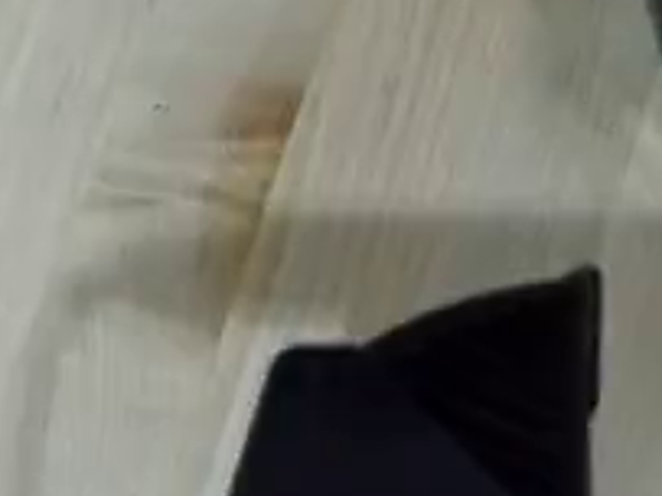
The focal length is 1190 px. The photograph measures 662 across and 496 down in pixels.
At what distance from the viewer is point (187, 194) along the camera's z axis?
340 millimetres

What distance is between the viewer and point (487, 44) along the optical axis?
0.33m

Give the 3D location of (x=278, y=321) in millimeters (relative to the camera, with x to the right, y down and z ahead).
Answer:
(-13, 20, 336)

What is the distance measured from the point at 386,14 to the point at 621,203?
3.32 inches

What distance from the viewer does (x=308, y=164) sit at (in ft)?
1.10

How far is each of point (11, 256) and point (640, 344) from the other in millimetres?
171

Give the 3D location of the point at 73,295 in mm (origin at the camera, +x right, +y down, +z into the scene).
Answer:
(-66, 12, 343)

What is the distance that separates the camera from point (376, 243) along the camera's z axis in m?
0.33

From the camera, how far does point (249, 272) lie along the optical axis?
337 millimetres

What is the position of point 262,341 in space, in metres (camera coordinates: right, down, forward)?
(-0.017, 0.025, 0.337)

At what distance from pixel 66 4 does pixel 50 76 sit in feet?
0.07

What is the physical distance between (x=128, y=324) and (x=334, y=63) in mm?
89

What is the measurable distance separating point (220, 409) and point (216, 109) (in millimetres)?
81

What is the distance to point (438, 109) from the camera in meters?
0.33

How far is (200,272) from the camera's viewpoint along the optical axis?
13.34 inches

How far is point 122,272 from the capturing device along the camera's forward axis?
34.1cm

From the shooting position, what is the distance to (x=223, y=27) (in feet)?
1.11

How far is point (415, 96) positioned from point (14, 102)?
106 millimetres
